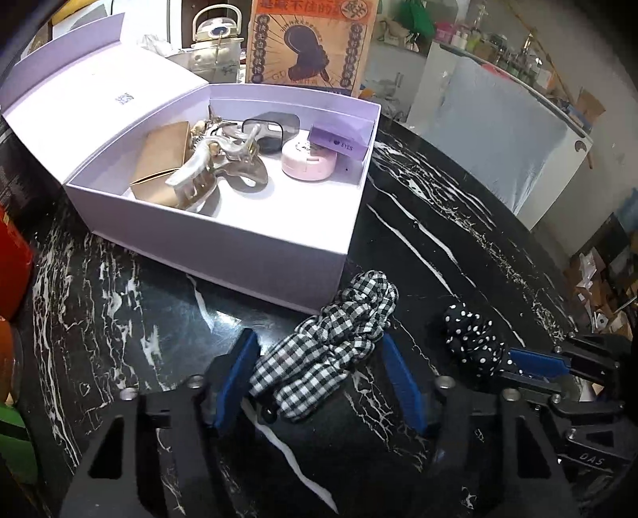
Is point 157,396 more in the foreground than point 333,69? yes
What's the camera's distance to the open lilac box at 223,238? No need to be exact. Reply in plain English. By my estimate, the open lilac box at 223,238 is 103 mm from the camera.
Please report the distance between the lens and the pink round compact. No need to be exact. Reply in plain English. The distance between the lens and the pink round compact is 185 mm.
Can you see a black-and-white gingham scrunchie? yes
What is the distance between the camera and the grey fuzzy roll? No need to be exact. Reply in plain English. I can't see the grey fuzzy roll here.
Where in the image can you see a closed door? I don't see the closed door anywhere in the frame.
